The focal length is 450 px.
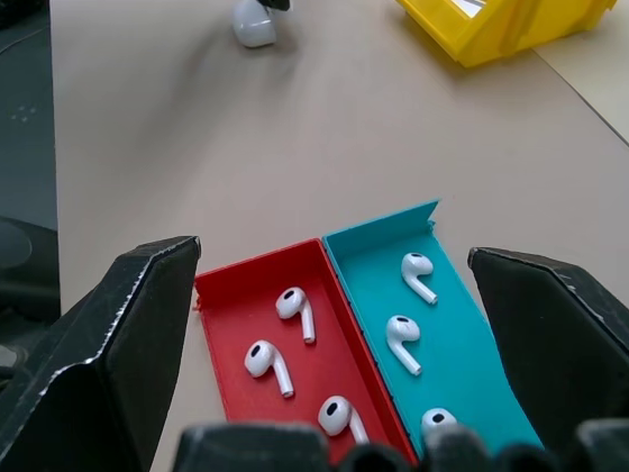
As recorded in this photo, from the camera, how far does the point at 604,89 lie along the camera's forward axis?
0.35 meters

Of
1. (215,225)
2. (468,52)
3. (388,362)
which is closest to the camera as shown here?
(388,362)

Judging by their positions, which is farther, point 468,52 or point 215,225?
point 468,52

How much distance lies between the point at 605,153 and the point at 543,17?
0.405ft

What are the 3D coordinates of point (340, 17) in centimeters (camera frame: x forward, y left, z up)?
(41.4, -2.5, 20.5)

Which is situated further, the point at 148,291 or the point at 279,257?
the point at 279,257

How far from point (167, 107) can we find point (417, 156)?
0.20m

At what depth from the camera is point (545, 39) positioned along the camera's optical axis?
14.97 inches

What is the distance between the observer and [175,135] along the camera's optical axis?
331mm

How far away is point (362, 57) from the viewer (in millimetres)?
380

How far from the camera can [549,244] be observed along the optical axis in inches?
10.87

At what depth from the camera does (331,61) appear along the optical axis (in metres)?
0.38

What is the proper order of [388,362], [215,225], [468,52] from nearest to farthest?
[388,362], [215,225], [468,52]

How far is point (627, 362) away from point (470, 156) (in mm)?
274

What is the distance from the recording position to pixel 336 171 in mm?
310

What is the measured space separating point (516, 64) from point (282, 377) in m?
0.32

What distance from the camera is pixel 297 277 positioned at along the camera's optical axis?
0.828 ft

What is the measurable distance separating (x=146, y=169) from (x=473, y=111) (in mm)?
247

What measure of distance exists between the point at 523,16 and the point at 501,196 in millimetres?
151

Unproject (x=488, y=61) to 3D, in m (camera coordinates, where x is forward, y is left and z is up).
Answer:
(0.375, -0.147, 0.148)

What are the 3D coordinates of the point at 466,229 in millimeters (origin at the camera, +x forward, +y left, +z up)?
(282, -96, 4)

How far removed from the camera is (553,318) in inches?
2.96

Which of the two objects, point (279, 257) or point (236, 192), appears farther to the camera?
point (236, 192)
